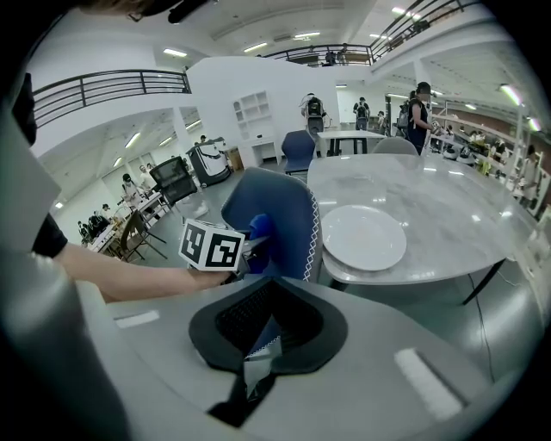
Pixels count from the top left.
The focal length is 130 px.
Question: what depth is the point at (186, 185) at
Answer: 1.61 m

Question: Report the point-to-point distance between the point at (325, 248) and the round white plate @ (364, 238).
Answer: 0.07 m

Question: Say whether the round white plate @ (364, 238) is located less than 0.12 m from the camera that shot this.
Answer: no

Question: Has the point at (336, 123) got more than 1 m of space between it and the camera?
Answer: yes

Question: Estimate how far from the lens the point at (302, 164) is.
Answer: 1.47 m

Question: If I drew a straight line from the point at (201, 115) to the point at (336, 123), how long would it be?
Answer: 3.67 m

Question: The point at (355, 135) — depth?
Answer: 1.04 m

